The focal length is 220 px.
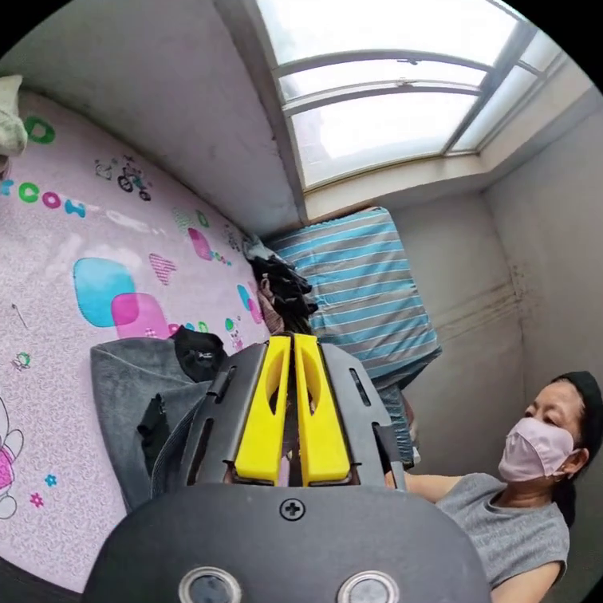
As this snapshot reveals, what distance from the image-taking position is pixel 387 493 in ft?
0.139

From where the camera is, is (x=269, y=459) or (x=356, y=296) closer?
(x=269, y=459)

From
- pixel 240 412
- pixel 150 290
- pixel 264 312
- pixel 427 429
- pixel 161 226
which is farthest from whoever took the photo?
pixel 427 429

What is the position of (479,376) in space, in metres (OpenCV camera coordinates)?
(1.982, 0.717, 1.932)

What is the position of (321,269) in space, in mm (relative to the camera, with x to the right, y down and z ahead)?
(131, -211, 1459)

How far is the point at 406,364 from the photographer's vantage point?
1386 millimetres

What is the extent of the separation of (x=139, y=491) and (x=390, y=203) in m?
2.157

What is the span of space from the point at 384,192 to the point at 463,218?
3.917 ft

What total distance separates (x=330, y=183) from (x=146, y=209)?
1386 millimetres

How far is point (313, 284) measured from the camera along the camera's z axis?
4.757 feet

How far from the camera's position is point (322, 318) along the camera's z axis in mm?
1417

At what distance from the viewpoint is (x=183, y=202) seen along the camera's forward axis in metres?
0.684

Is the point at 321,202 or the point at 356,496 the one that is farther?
the point at 321,202

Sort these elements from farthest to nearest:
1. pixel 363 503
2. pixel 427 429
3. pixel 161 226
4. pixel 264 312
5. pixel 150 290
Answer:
pixel 427 429, pixel 264 312, pixel 161 226, pixel 150 290, pixel 363 503

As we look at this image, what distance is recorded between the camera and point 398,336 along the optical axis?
55.01 inches

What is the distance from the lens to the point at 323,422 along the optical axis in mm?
70

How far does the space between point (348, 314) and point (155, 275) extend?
1.174m

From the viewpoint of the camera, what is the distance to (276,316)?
105.0 cm

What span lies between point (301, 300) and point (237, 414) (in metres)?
0.984

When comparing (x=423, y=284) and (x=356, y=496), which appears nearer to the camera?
(x=356, y=496)

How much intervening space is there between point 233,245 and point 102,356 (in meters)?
0.901

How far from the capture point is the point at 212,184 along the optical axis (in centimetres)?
82.1

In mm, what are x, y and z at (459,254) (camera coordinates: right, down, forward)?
(1603, -531, 1990)
